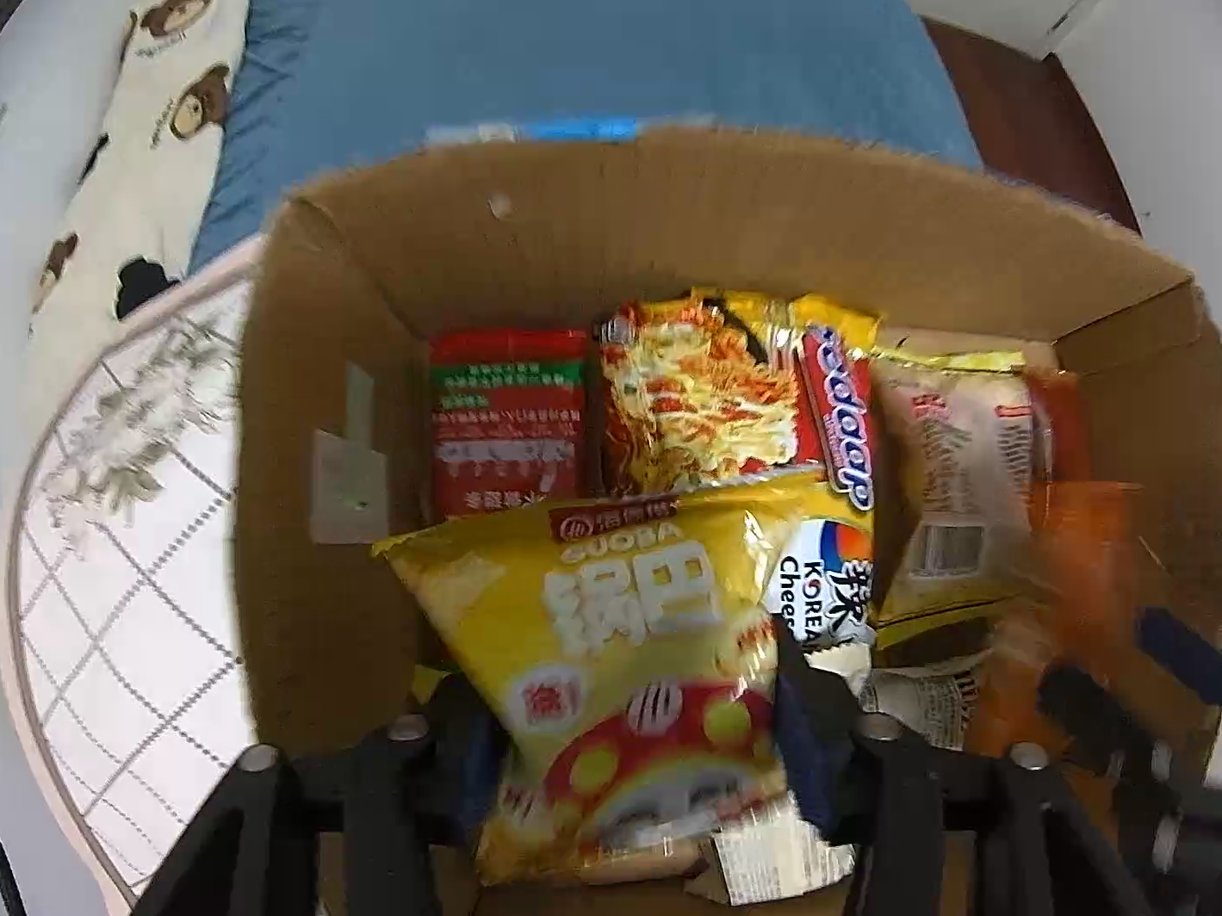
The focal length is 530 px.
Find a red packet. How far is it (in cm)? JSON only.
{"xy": [507, 420], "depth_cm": 18.1}
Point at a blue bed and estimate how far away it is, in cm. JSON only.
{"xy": [593, 33], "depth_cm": 53.7}
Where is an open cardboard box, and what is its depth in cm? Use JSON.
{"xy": [550, 248], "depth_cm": 13.6}
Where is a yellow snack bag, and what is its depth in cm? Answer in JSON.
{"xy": [636, 635], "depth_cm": 9.0}
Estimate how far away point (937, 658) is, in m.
0.18
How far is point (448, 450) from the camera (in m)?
0.18
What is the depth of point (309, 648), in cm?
10.5
